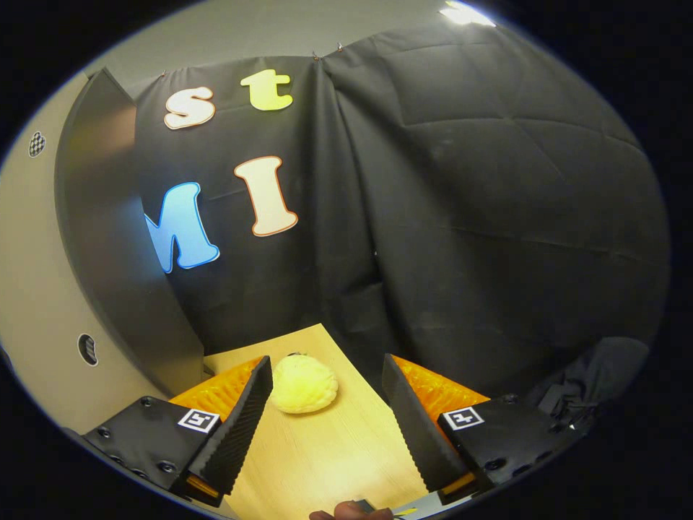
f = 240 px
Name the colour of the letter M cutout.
Blue

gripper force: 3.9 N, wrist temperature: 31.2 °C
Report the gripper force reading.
3.9 N

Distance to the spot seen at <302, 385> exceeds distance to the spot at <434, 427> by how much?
33.8cm.

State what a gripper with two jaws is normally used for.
Grasping and holding objects

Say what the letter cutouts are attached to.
The letter cutouts are on the black cloth hanging behind the table.

